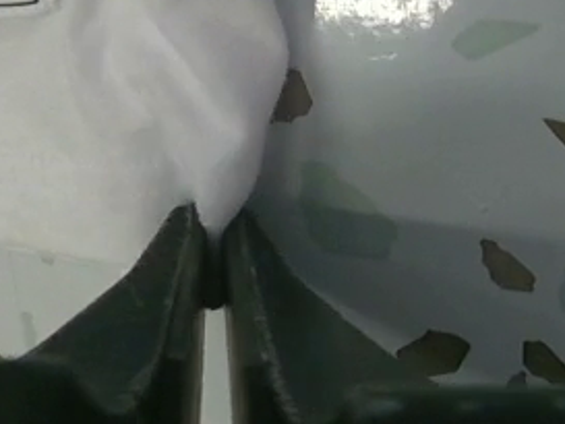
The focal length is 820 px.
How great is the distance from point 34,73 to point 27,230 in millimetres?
36

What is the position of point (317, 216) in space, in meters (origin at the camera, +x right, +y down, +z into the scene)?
(0.006, 0.001, 0.143)

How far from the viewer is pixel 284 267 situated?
0.114 meters

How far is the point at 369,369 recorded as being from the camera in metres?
0.081

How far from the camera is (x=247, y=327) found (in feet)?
0.308

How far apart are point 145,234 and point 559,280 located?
0.234 feet

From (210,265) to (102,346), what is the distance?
0.055 meters

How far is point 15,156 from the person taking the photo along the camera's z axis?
15.7cm

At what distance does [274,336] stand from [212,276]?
0.050 m

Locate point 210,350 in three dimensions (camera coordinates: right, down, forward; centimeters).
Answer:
(-1.5, 2.8, 17.0)

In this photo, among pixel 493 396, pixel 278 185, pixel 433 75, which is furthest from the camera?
pixel 278 185

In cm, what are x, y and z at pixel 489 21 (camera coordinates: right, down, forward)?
(2.9, -2.7, 11.5)

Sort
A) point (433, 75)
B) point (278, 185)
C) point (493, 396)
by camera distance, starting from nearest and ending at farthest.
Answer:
1. point (493, 396)
2. point (433, 75)
3. point (278, 185)

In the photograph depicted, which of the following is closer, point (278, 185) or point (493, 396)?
point (493, 396)

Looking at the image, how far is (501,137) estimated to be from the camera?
122 millimetres

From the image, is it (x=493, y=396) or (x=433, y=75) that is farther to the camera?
(x=433, y=75)

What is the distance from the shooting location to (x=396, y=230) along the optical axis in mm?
137

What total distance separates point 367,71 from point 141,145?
42 millimetres

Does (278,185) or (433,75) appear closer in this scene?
(433,75)

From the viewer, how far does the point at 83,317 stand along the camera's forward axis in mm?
93

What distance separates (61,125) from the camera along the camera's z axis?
0.148m

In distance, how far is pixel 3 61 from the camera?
148 mm

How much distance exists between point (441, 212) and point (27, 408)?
105mm
